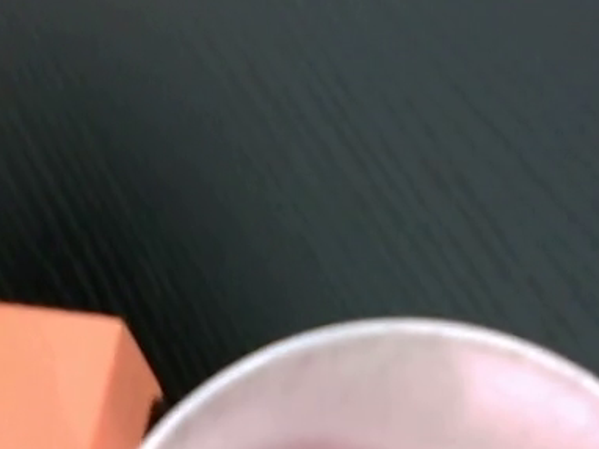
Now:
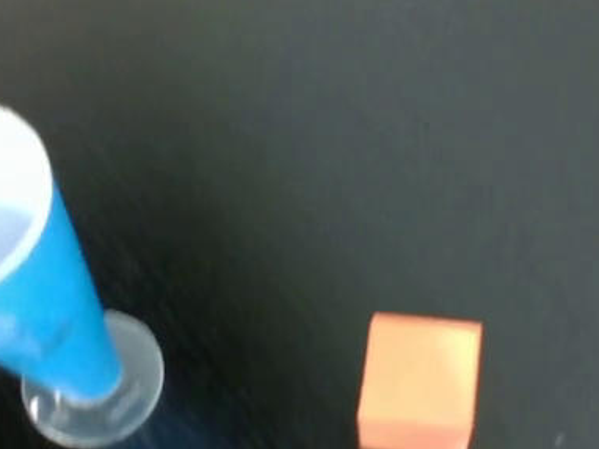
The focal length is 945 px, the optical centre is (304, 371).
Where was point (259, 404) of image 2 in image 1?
out of view
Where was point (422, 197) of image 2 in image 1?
[122, 124]
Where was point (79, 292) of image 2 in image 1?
out of view
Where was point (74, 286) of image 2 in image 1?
out of view
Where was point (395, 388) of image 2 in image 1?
out of view
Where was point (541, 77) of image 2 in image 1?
out of view
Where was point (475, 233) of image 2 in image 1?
[197, 179]
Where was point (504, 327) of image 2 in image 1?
[225, 325]
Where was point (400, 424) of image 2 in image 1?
out of view
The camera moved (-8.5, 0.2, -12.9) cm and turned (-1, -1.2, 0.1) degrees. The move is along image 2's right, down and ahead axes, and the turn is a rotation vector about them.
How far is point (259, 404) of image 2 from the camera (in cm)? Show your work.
In image 1: out of view, so can't triangulate
Estimated depth ≈ 33.5 cm
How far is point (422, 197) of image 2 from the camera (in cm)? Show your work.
In image 1: (122, 124)
Lens distortion: small
Corrected for the turn = (122, 124) rotated by (1, 1.2, -0.1) degrees = (141, 108)
Parallax in x = 141 - 422 = -281 px
Pixels from centre = 141 - 304 = -163 px
Depth = (focal length × move right - pixels from centre × move ahead) / parallax = (945 × (-8.5) - (-163) × (-12.9)) / (-281) = (-8032.5 - 2102.7) / (-281) = -10135.2 / (-281) = 36.1 cm
